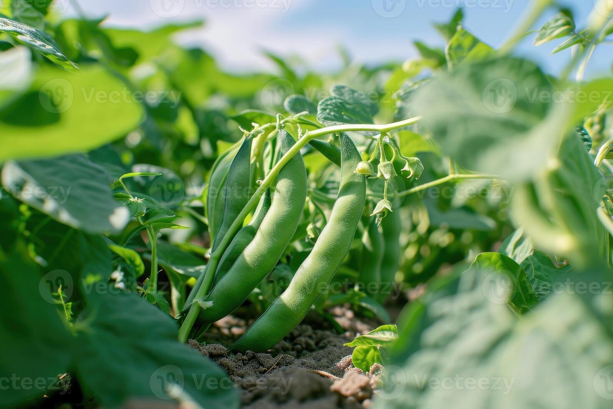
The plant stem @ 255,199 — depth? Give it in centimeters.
~31.8 cm
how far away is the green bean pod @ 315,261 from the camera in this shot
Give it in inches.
~12.1 in
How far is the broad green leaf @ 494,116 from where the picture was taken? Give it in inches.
~8.8 in
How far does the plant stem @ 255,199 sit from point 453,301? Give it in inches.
~5.2 in
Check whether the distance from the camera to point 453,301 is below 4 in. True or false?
false
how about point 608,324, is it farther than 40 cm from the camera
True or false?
false
